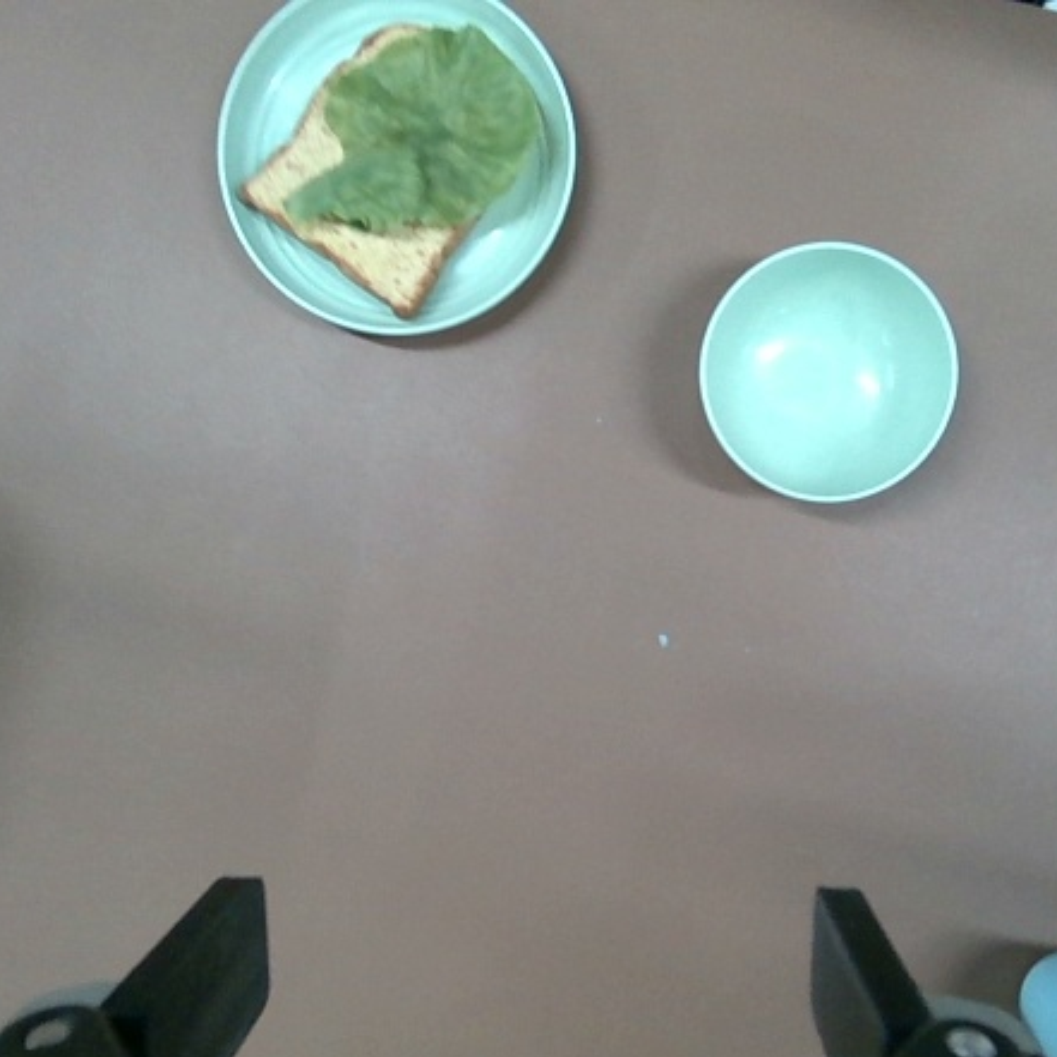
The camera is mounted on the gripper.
- the pale green bowl width: 5.3 inches
